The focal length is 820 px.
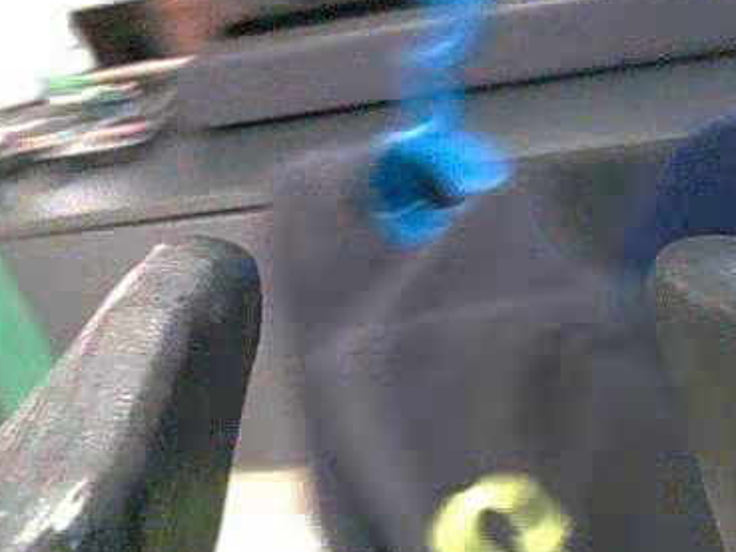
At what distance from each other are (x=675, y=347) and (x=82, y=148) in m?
0.892

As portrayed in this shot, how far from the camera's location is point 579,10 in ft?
2.510

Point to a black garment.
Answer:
[503,547]

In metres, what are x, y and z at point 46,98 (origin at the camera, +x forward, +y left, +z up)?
(1.092, 0.430, 0.238)

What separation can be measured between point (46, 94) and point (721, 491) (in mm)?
1141

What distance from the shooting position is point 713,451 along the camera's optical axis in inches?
3.38

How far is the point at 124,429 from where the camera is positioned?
63mm

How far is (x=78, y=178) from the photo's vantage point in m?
0.876

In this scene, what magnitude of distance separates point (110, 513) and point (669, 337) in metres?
0.065

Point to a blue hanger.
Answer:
(429, 46)

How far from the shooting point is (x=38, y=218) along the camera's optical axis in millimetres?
827

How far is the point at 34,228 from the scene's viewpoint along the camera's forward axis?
2.727 ft

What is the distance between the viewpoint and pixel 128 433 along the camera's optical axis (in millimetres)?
63

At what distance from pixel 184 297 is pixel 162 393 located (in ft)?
0.042

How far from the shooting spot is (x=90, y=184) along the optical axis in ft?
2.802

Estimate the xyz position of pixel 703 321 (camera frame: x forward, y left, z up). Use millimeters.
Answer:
(85, -35, -5)
